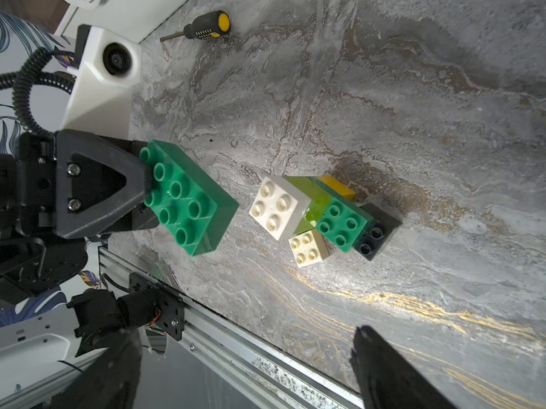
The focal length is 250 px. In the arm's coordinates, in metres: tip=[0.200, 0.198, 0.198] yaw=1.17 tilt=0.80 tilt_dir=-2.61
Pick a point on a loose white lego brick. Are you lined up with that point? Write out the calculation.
Loose white lego brick: pixel (309, 247)
Going straight down, the gripper lands at: (367, 260)
Offset right in the picture ~ -0.064 m
Offset up in the picture ~ -0.001 m
Picture right, in the arm's axes = (cos(yaw), sin(yaw)) = (cos(1.17), sin(1.17)) = (0.390, 0.921)
Picture up, in the arm's axes = (-sin(yaw), cos(yaw)) = (-0.921, 0.390)
Move = offset right * picture right + offset up * picture up = -0.064 * (0.390, 0.921) + (-0.001) * (-0.921, 0.390) = (-0.024, -0.059) m
Goal = tip + move = (0.200, 0.198) + (-0.024, -0.059) = (0.176, 0.139) m
Length of the move = sqrt((-0.024)**2 + (-0.059)**2) = 0.064 m
Lined up (within 0.02 m)? 0.064 >= 0.02, so no
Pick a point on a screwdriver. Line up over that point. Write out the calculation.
Screwdriver: pixel (204, 26)
Going straight down, the gripper lands at: (367, 260)
Offset right in the picture ~ -0.216 m
Offset up in the picture ~ 0.263 m
Picture right, in the arm's axes = (cos(yaw), sin(yaw)) = (cos(1.17), sin(1.17)) = (0.390, 0.921)
Picture up, in the arm's axes = (-sin(yaw), cos(yaw)) = (-0.921, 0.390)
Move = offset right * picture right + offset up * picture up = -0.216 * (0.390, 0.921) + 0.263 * (-0.921, 0.390) = (-0.326, -0.096) m
Goal = tip + move = (0.200, 0.198) + (-0.326, -0.096) = (-0.126, 0.102) m
Length of the move = sqrt((-0.326)**2 + (-0.096)**2) = 0.340 m
Lined up before the move (within 0.02 m)? 0.340 >= 0.02, so no
